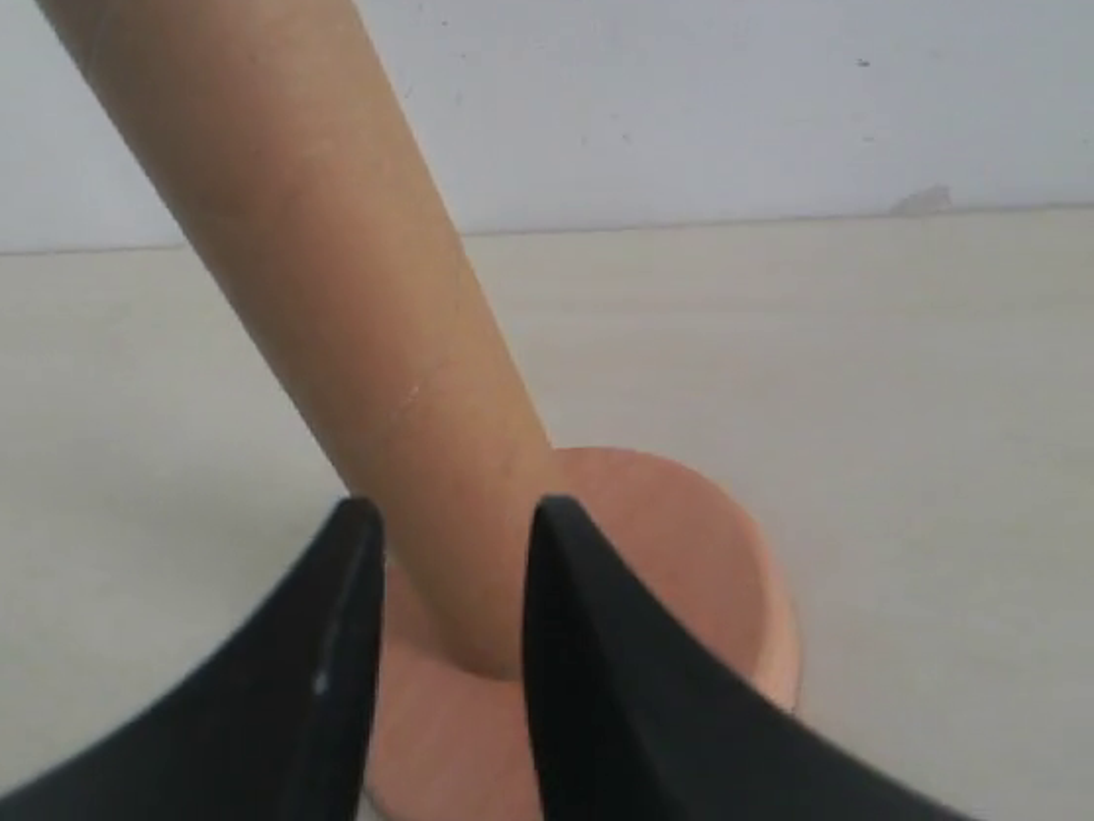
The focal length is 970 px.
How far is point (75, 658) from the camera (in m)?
0.356
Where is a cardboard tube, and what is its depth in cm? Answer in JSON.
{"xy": [197, 0], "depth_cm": 14.5}
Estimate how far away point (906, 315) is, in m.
0.334
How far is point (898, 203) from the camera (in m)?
0.374
